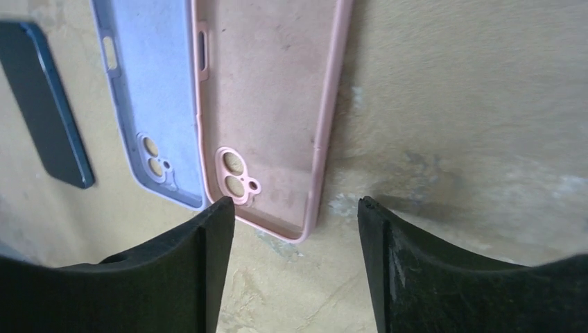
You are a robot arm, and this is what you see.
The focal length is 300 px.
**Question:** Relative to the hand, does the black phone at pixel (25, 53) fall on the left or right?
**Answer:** left

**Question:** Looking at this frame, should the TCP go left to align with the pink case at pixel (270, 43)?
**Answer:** Yes

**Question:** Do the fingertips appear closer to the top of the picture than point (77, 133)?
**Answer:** No

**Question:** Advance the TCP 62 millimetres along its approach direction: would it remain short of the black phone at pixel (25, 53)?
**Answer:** Yes

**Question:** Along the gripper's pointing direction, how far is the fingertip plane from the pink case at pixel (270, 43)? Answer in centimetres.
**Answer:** 5.5

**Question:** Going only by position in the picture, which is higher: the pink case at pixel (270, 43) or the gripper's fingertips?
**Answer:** The pink case at pixel (270, 43)

